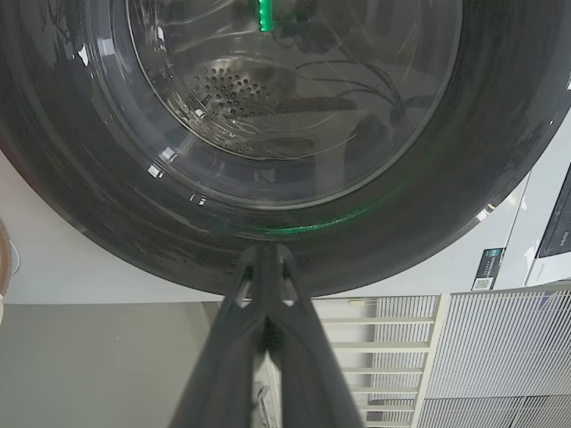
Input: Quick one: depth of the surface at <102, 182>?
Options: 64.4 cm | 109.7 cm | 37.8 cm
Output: 37.8 cm
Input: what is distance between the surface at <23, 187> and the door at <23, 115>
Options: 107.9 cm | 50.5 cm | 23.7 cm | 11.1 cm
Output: 11.1 cm
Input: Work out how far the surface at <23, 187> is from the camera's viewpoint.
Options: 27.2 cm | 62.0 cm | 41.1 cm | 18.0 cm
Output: 41.1 cm
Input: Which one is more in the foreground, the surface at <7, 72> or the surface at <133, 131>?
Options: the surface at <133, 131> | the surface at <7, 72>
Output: the surface at <7, 72>
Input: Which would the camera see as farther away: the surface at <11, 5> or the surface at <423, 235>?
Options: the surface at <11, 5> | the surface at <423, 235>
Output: the surface at <423, 235>
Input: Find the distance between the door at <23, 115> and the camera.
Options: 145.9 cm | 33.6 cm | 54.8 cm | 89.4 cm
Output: 33.6 cm
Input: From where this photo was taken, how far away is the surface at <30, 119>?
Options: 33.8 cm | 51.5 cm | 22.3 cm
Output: 33.8 cm
